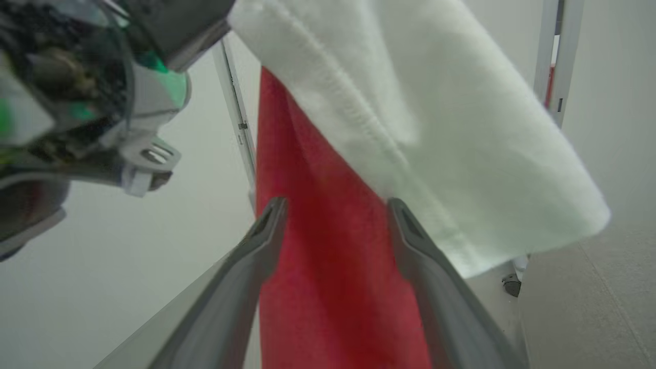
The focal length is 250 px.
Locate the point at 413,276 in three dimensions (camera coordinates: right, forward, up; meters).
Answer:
(0.027, 0.078, -0.029)

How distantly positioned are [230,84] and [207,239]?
1.862 ft

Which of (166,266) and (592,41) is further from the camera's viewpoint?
(166,266)

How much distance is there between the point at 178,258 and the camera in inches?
29.49

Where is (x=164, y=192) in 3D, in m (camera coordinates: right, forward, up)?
(-0.463, 0.707, -0.026)

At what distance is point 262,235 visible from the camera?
86mm

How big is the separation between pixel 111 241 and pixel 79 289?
4.65 inches

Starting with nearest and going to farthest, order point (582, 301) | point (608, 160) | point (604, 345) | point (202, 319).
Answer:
point (202, 319), point (604, 345), point (582, 301), point (608, 160)

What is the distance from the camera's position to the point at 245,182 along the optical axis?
38.76 inches

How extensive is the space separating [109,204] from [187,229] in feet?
0.733

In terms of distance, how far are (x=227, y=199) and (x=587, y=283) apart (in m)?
0.929

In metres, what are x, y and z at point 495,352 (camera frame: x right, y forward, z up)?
(0.036, 0.052, -0.036)

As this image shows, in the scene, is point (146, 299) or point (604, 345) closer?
point (604, 345)

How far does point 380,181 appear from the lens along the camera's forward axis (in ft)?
0.379

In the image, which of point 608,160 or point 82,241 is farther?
point 608,160

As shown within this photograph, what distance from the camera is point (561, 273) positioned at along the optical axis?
371 mm

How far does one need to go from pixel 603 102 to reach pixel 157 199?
118.0 cm

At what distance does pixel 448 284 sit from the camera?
67 millimetres

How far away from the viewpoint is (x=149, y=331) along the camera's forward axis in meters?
0.736

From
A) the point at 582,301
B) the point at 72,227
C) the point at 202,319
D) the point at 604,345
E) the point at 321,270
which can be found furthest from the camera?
the point at 72,227

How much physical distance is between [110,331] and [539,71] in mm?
1255

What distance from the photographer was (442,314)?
6.0 cm

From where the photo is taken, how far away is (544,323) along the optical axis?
37.5 cm
